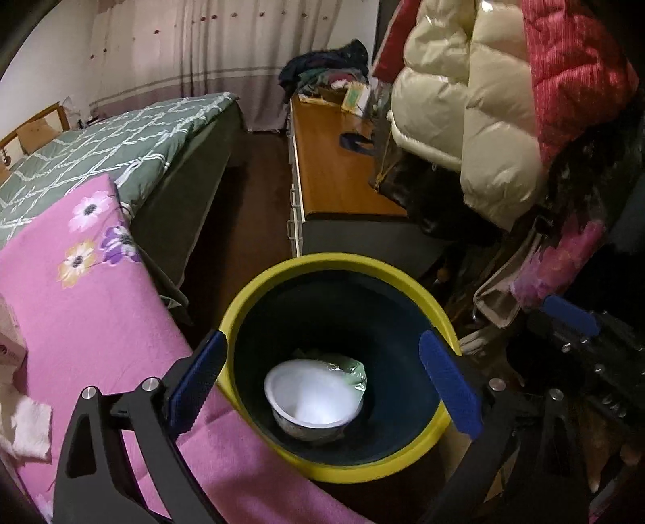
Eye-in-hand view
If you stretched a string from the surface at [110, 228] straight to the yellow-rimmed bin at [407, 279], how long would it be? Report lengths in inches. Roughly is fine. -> Around 13 inches
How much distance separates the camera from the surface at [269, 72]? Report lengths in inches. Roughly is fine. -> Around 77 inches
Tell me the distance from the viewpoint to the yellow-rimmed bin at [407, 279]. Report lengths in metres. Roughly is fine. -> Around 0.27 metres
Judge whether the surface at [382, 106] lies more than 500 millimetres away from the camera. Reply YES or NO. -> YES
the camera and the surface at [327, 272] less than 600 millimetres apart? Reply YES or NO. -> YES
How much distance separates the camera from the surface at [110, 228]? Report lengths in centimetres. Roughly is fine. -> Around 20 centimetres
